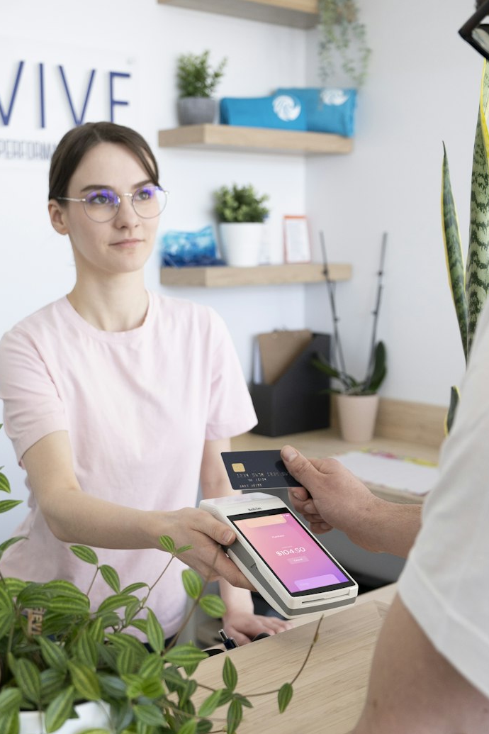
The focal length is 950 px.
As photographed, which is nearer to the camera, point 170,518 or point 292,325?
point 170,518

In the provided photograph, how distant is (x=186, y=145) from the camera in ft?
10.1

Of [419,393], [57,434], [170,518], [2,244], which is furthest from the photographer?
[419,393]

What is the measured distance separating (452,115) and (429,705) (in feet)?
8.91

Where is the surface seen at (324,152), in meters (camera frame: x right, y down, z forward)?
(0.29, -0.78, 3.47)

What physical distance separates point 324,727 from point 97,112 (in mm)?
2320

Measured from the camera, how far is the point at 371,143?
3381mm

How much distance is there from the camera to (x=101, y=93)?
2943mm

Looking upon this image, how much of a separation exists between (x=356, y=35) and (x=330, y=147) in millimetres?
411

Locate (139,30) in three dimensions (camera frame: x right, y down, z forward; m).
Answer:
(-0.34, -1.08, 3.04)

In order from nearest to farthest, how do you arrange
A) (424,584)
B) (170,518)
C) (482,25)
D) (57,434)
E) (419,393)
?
1. (424,584)
2. (482,25)
3. (170,518)
4. (57,434)
5. (419,393)

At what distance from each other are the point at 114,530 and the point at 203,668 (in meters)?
0.32

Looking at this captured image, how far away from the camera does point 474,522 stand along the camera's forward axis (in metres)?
0.59

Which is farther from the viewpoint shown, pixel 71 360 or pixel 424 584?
pixel 71 360

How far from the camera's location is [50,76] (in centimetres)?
280

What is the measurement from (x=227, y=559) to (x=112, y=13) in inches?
89.0

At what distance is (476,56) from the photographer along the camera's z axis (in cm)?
301

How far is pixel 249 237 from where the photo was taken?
10.7 feet

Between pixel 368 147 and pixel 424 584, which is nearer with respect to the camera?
pixel 424 584

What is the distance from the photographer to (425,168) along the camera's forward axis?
10.5 ft

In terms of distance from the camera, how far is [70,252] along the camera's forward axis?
9.38 feet

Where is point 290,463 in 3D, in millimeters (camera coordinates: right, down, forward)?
(63, 132, 1307)

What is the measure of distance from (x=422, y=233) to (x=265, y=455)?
209cm
